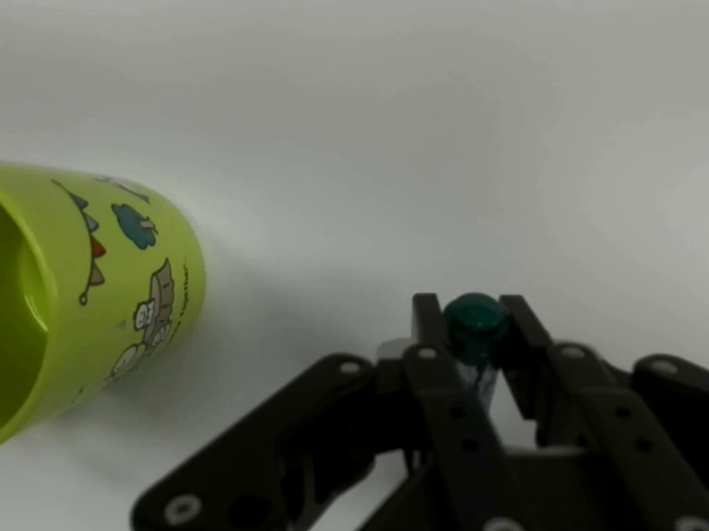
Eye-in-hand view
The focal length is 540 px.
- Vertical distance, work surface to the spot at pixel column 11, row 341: 2.8 centimetres
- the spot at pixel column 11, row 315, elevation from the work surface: 2.2 centimetres
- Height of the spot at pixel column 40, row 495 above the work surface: 0.0 centimetres
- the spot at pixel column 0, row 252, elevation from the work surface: 2.2 centimetres
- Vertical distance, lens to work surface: 22.3 centimetres
